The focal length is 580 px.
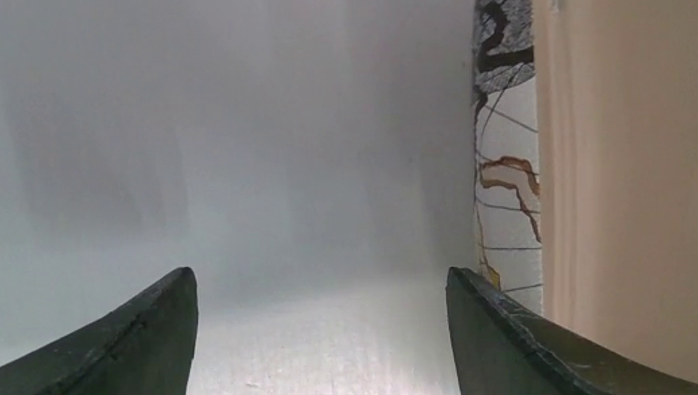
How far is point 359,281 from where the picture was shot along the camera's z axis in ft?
0.576

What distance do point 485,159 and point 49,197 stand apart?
0.113m

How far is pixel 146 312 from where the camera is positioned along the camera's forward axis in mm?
109

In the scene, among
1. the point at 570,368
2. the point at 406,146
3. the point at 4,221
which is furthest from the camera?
the point at 406,146

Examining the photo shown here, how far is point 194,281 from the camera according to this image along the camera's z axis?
15.0 centimetres

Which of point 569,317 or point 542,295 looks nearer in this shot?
point 542,295

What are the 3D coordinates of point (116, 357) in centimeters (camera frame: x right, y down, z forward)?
(-3.7, 2.5, 8.9)

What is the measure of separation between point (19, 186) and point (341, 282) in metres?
0.093

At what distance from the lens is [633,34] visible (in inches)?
6.45

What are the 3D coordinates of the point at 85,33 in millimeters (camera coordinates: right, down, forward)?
(-69, -43, 150)

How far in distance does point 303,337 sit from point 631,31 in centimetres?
12.7

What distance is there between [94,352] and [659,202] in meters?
0.150

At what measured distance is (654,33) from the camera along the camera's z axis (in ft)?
0.526

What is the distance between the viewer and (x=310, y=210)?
0.170 meters

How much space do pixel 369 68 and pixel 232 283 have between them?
74 millimetres

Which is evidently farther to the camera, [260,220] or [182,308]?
[260,220]

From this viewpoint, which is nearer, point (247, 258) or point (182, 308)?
point (182, 308)

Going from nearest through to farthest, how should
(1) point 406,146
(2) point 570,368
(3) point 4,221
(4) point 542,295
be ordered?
(2) point 570,368
(4) point 542,295
(3) point 4,221
(1) point 406,146

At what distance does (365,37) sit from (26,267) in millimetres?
113

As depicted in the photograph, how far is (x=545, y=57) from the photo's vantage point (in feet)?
0.420

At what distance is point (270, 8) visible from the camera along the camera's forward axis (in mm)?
161

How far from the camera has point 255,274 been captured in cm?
16.8

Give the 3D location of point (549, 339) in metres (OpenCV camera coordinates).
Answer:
(0.033, 0.023, 0.096)
